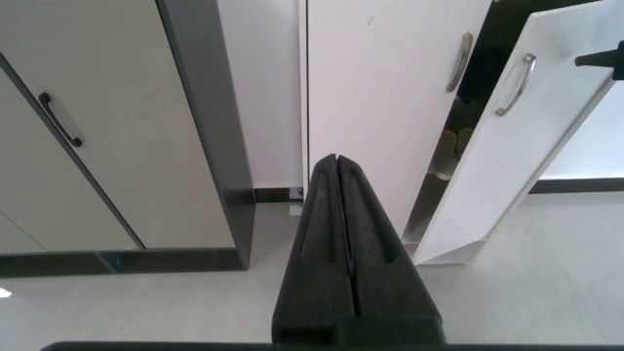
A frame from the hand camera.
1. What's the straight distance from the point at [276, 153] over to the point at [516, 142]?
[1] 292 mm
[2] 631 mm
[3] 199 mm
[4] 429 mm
2
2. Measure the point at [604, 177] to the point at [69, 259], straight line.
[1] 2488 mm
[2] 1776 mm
2
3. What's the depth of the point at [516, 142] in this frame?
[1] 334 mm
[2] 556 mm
2
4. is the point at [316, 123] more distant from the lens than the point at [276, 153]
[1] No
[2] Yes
1
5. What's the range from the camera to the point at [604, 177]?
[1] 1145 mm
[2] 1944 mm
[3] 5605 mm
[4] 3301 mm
1
